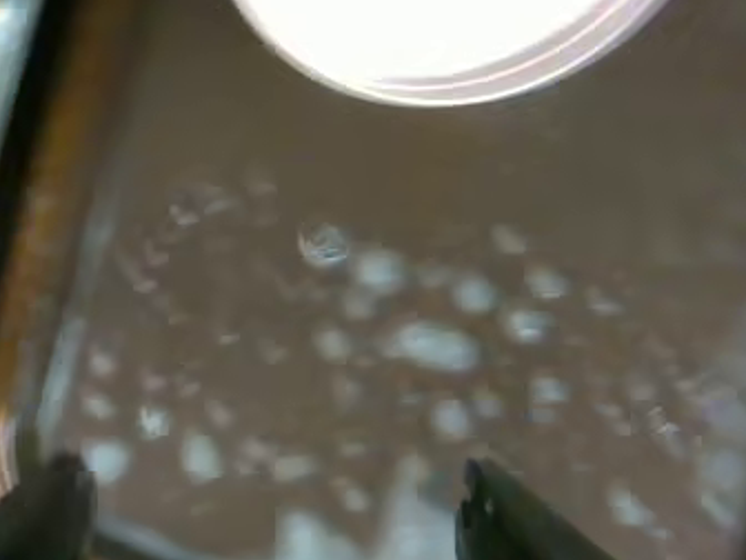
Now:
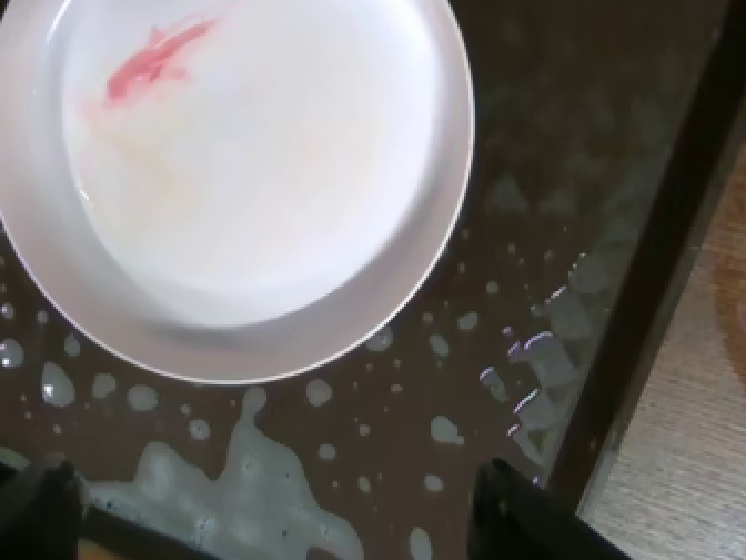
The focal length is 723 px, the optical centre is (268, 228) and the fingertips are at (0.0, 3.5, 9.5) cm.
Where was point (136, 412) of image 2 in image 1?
[285, 480]
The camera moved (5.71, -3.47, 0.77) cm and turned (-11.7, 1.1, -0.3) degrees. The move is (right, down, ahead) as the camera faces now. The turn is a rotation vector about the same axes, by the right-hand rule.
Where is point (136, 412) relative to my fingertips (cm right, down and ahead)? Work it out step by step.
In image 1: (285, 480)
Lens distortion: small
Without the rotation = (285, 480) rotated by (11.7, -1.1, 0.3) degrees = (270, 323)
Shift in x = 270 − 136 = 134 px
Pixels from centre = 270 − 268 = 2 px
Depth = (focal length × move right − pixels from centre × move ahead) / shift = (723 × 5.71 − 2 × 0.77) / 134 = (4128.33 − 1.54) / 134 = 4126.79 / 134 = 30.8 cm
Right of the camera = (x − centre x) × depth / focal length = (136 − 268) × 30.8 / 723 = -5.6 cm
Down from the camera = (y − centre y) × depth / focal length = (412 − 228) × 30.8 / 723 = 7.8 cm
Offset = (right, down, depth) − fingertips = (-5.6, 7.8, 30.8) − (0.0, 3.5, 9.5) = (-5.6, 4.3, 21.3) cm
Between the fingers? no
